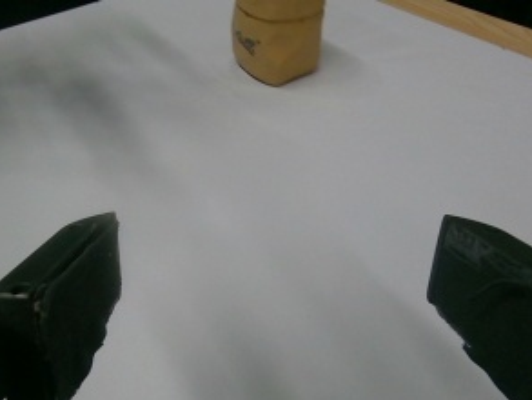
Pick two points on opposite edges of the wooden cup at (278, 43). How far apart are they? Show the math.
True size ≈ 7.7 cm
Edge pixels: (233, 43), (320, 43)
Size in pixels = 320 − 233 = 87 px
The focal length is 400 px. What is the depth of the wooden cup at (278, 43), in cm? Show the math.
Depth = focal length × true size ÷ size in pixels = 400 × 7.7 ÷ 87 = 35.4 cm
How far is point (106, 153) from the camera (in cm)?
30.9
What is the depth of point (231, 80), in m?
0.362
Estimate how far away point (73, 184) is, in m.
0.289
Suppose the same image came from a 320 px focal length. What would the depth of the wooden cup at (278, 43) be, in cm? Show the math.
Depth = focal length × true size ÷ size in pixels = 320 × 7.7 ÷ 87 = 28.3 cm
